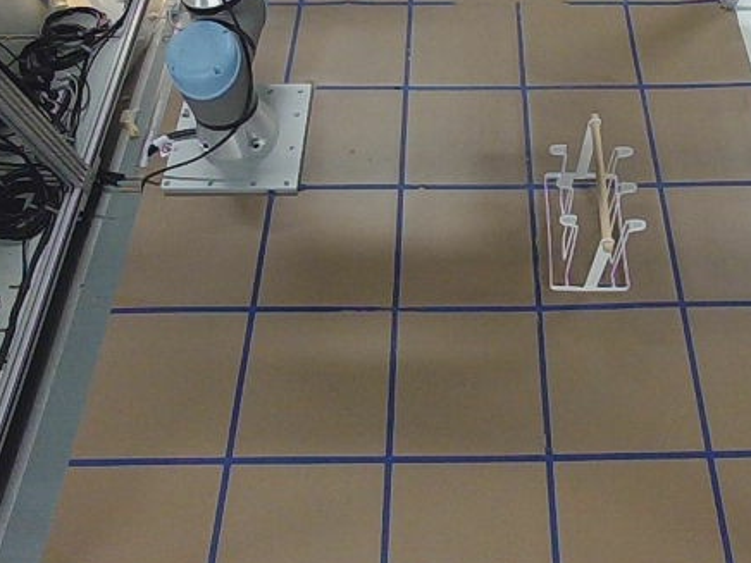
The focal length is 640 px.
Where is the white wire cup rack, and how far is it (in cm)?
(586, 229), 112.6 cm
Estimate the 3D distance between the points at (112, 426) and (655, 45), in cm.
122.4
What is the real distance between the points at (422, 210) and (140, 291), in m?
0.500
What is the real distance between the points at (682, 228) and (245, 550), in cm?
86.2
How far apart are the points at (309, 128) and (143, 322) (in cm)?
45.9
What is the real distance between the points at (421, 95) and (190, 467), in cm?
77.8
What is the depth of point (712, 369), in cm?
100.5
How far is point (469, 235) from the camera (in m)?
1.129
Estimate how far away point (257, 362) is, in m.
1.020
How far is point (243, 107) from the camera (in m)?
1.109
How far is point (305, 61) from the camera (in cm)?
133.5
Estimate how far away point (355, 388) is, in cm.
100.0
